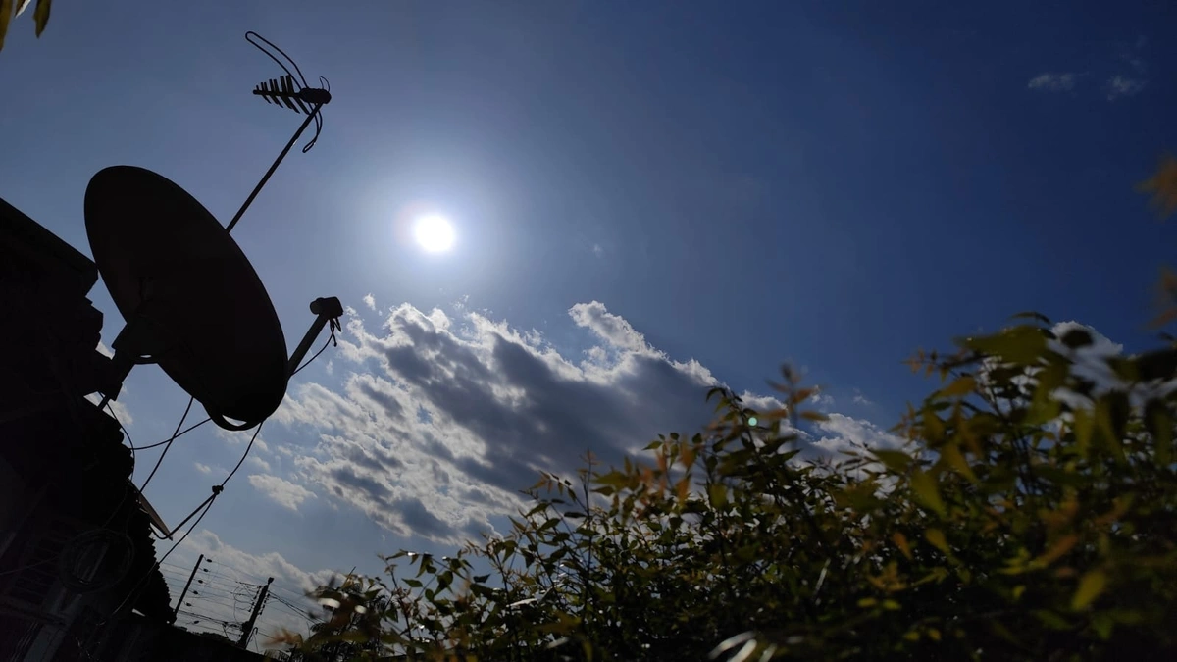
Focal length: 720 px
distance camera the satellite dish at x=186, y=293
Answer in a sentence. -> The depth is 6.2 ft.
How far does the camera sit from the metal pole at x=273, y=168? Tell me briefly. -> Somewhere near 8.5 ft.
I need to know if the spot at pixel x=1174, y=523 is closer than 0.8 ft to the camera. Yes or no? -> no
